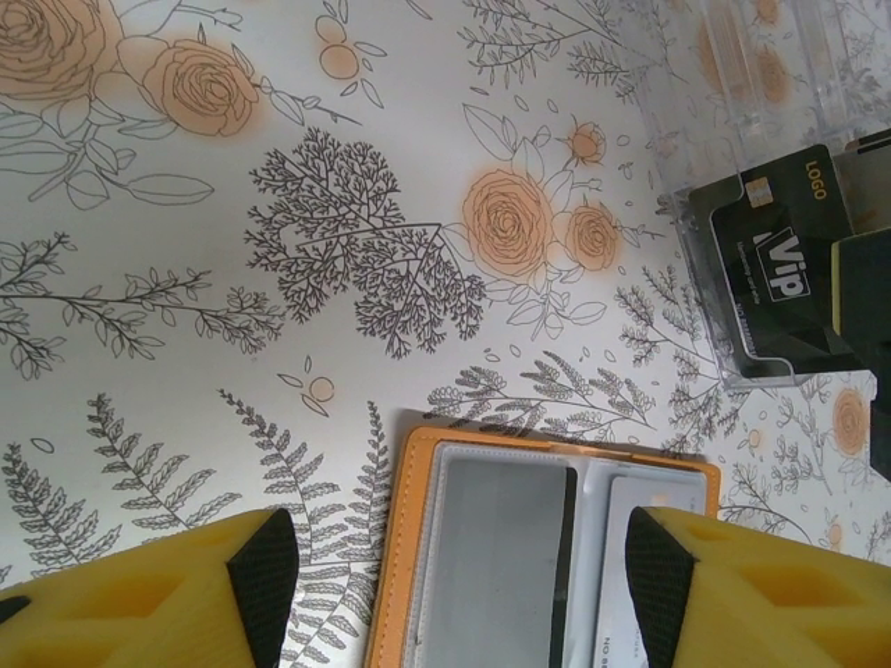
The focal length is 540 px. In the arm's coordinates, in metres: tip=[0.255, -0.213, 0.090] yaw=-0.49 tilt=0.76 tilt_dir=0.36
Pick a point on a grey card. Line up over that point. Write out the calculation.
Grey card: at (501, 543)
Where the gripper would land: (320, 473)
Error right in the picture: about 0.057 m
Error up in the picture: about -0.026 m
Picture right, in the arm's axes = (cos(yaw), sin(yaw)) = (cos(-0.49), sin(-0.49)) = (0.882, -0.471)
Picture up, in the arm's axes = (-sin(yaw), cos(yaw)) = (0.471, 0.882)
Move = error right * picture right + error up * picture up = 0.057 * (0.882, -0.471) + (-0.026) * (0.471, 0.882) = (0.038, -0.050) m
Target = tip + move = (0.255, -0.213) + (0.038, -0.050) = (0.293, -0.263) m
Length of the move = sqrt(0.038^2 + (-0.050)^2) = 0.063 m
Lined up to begin with (within 0.02 m)? 0.063 >= 0.02, so no
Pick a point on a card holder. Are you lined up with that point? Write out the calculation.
Card holder: at (397, 557)
Where the gripper would land: (320, 473)
Error right in the picture: about 0.022 m
Error up in the picture: about -0.026 m
Picture right, in the arm's axes = (cos(yaw), sin(yaw)) = (cos(-0.49), sin(-0.49)) = (0.882, -0.471)
Picture up, in the arm's axes = (-sin(yaw), cos(yaw)) = (0.471, 0.882)
Move = error right * picture right + error up * picture up = 0.022 * (0.882, -0.471) + (-0.026) * (0.471, 0.882) = (0.007, -0.033) m
Target = tip + move = (0.255, -0.213) + (0.007, -0.033) = (0.262, -0.246) m
Length of the move = sqrt(0.007^2 + (-0.033)^2) = 0.034 m
Lined up (within 0.02 m)? 0.034 >= 0.02, so no
